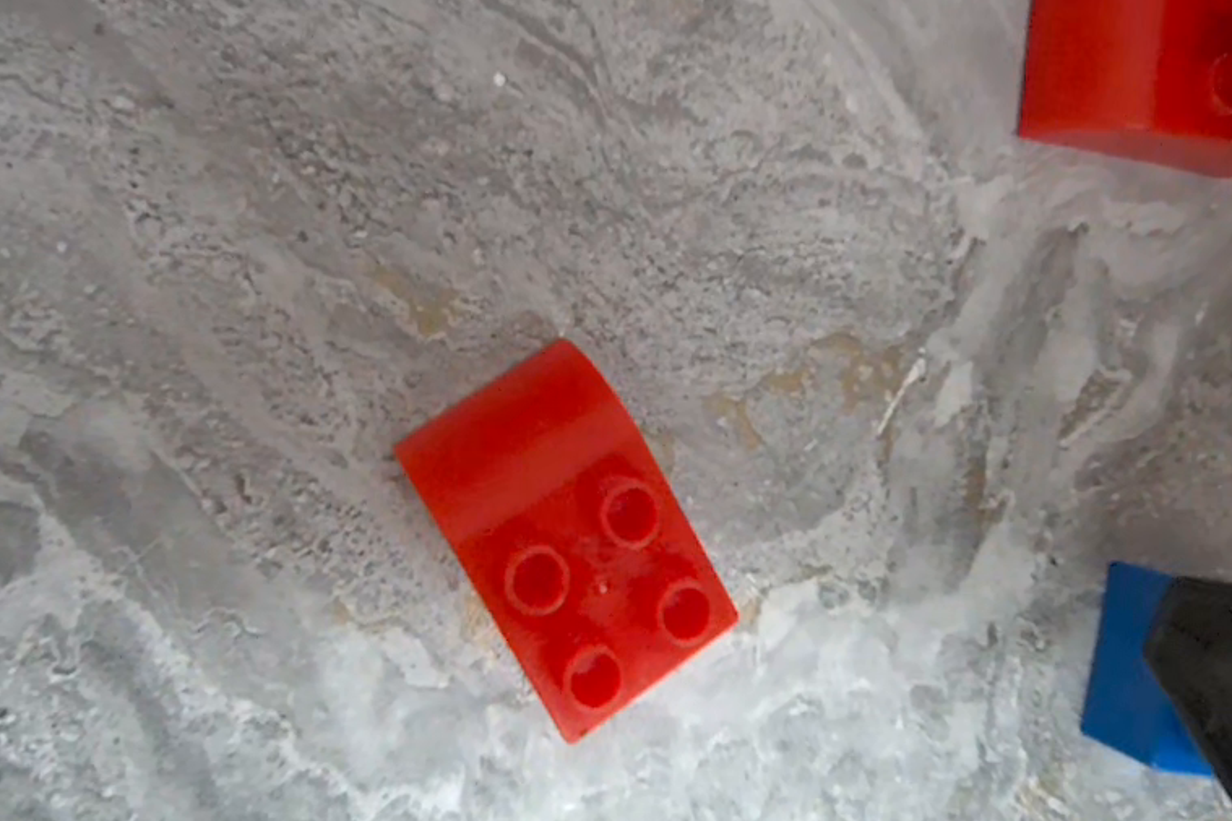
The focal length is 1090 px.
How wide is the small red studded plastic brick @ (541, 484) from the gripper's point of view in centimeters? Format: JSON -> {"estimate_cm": 3.0}
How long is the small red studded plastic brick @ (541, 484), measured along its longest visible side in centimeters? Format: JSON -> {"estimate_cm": 4.8}
